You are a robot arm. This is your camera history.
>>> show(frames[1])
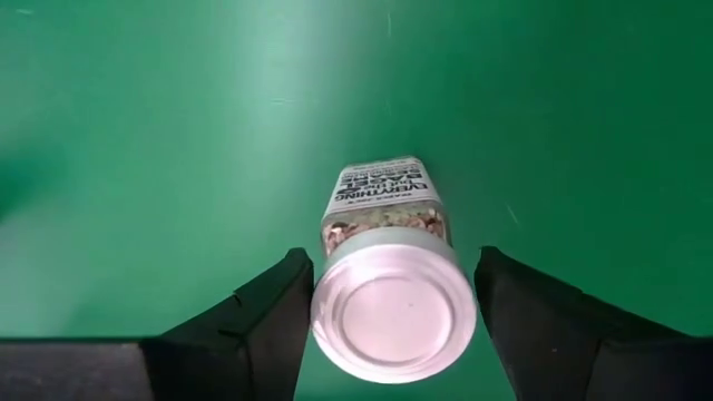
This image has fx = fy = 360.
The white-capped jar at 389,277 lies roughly 2.0 cm from the fingertips.
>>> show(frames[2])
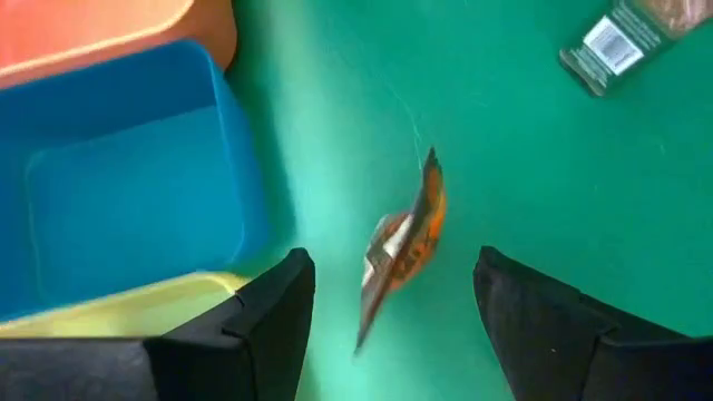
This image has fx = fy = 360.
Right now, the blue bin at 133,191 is 22.6 cm from the gripper tips.
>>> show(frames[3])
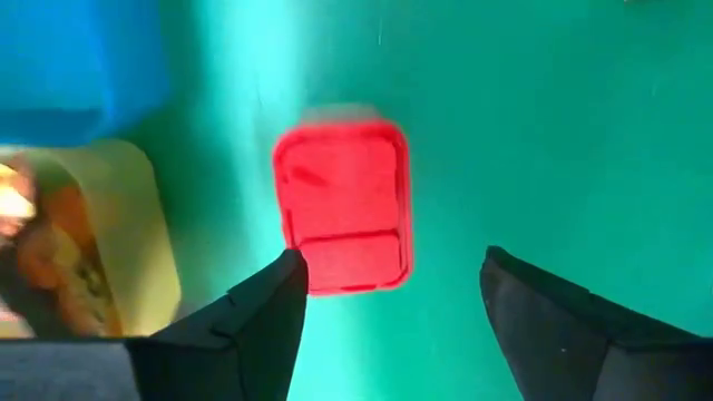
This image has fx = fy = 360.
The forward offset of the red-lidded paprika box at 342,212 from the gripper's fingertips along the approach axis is 2.7 cm.
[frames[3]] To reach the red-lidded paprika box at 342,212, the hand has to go left.
